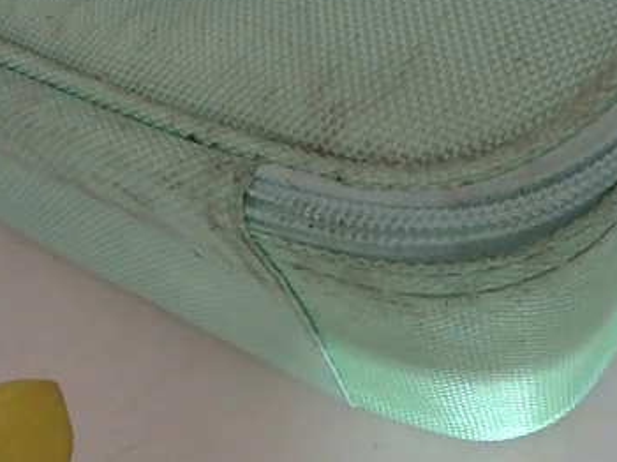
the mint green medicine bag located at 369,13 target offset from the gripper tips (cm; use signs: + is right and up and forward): [-1, 4, 4]
